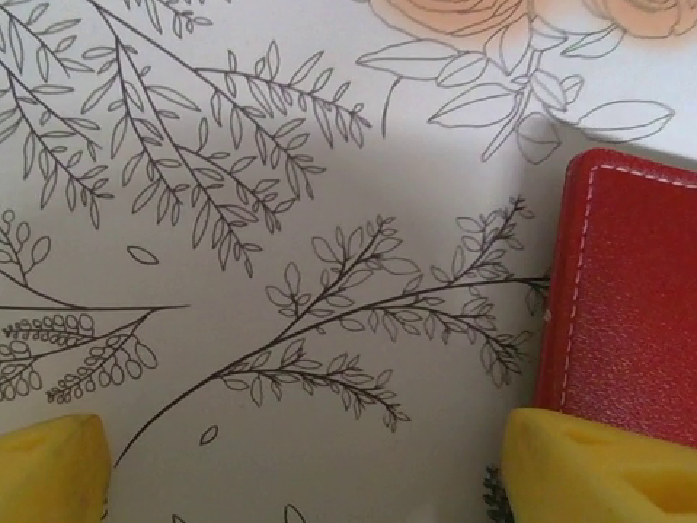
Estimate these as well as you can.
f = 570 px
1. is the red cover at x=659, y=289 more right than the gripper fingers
yes
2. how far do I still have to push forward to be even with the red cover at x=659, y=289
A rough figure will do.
2cm
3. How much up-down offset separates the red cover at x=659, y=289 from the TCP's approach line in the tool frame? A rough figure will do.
2cm up
